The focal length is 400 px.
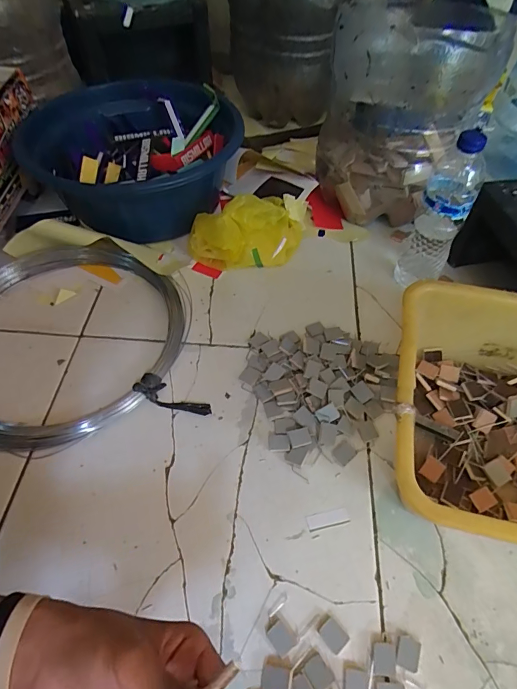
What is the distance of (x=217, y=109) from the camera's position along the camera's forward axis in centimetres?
69.4

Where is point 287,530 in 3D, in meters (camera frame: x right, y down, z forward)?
(0.031, 0.197, 0.430)

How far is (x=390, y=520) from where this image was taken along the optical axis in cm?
43.2

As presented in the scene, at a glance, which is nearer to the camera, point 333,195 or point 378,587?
point 378,587

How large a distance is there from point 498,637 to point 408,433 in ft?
0.70

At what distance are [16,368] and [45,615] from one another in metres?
0.36

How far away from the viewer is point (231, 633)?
0.38 metres

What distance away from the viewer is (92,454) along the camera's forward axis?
1.561ft

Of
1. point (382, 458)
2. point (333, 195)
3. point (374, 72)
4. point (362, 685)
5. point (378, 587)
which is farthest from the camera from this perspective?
point (333, 195)

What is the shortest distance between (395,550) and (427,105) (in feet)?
1.81

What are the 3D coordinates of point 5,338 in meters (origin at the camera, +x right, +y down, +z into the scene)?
(-0.360, -0.008, 0.576)

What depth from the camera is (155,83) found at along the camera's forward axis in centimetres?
76.0

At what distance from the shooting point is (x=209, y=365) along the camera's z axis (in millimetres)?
552

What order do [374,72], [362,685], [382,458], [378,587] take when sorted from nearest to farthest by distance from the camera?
[362,685] → [378,587] → [382,458] → [374,72]

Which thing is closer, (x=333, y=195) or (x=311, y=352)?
(x=311, y=352)

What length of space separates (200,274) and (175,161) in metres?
0.19

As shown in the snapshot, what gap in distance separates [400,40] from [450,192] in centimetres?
19.4

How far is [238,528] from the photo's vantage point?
1.415ft

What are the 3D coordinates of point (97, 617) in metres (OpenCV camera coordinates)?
(-0.106, 0.180, 0.266)

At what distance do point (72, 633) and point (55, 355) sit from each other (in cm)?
38.3

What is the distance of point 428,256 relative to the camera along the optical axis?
0.57 metres

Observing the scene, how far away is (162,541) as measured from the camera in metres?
0.43
